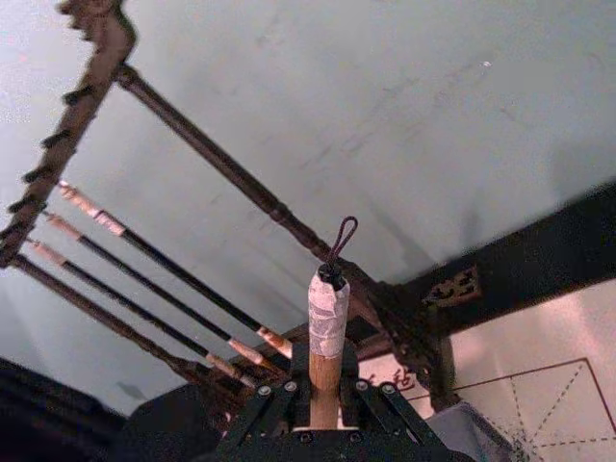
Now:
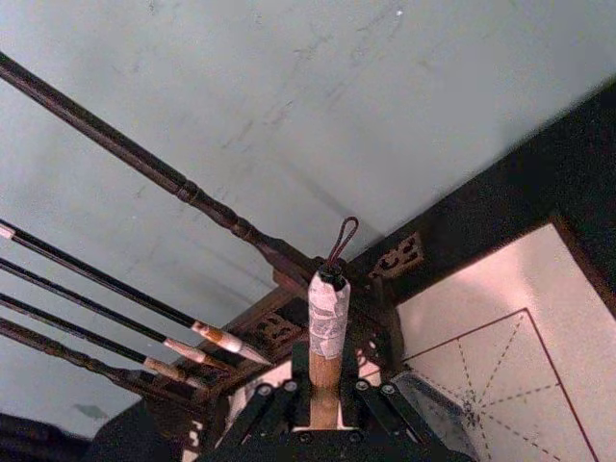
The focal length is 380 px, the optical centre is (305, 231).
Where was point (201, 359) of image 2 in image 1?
[258, 361]
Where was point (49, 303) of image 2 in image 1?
[116, 287]
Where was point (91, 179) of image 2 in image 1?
[176, 183]
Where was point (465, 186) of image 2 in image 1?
[528, 228]
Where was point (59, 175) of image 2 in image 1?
[148, 176]
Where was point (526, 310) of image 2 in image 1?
[585, 360]
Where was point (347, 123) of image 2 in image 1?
[421, 158]
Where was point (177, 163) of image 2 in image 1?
[256, 177]
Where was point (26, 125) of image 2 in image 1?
[130, 131]
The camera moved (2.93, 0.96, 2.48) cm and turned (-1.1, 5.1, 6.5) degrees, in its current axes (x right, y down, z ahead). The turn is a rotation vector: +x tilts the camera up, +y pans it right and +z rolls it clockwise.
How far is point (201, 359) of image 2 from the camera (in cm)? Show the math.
In image 1: (258, 361)
Lens distortion: small
Corrected for the turn = (258, 361) rotated by (1.1, -5.1, -6.5) degrees = (239, 361)
Disparity in x = 239 - 201 = 38 px
Pixels from centre = 239 - 305 = -66 px
Depth = (focal length * move right - pixels from centre * move ahead) / disparity = (380 * 2.93 - (-66) * 2.48) / 38 = (1113.4 - (-163.68)) / 38 = 1277.08 / 38 = 33.6 cm
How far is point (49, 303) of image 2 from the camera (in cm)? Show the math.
In image 1: (116, 287)
Lens distortion: small
Corrected for the turn = (116, 287) rotated by (1.1, -5.1, -6.5) degrees = (80, 306)
Disparity in x = 80 - 49 = 31 px
Pixels from centre = 80 - 305 = -225 px
Depth = (focal length * move right - pixels from centre * move ahead) / disparity = (380 * 2.93 - (-225) * 2.48) / 31 = (1113.4 - (-558)) / 31 = 1671.4 / 31 = 53.9 cm
